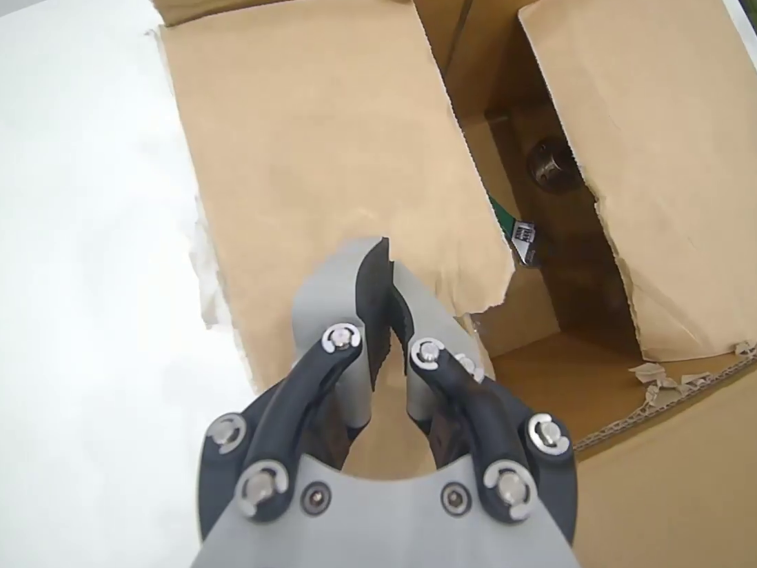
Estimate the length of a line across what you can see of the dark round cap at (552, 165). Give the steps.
Physical size: about 5.5 cm
Edge pixels: (543, 140), (562, 193)
Size in pixels = sqrt((562 - 543)^2 + (193 - 140)^2) = 56 px
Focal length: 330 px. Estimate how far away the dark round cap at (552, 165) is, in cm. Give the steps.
Distance from the camera = focal length * physical size / size in pixels = 330 * 5.5 / 56 = 32.4 cm
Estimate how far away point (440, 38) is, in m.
0.202
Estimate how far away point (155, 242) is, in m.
0.280
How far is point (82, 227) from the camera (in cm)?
27.4
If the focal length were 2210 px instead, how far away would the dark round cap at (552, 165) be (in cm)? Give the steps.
Distance from the camera = focal length * physical size / size in pixels = 2210 * 5.5 / 56 = 217.1 cm
